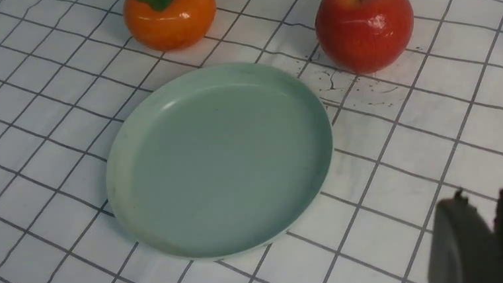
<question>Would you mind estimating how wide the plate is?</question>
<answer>Roughly 186 mm.</answer>
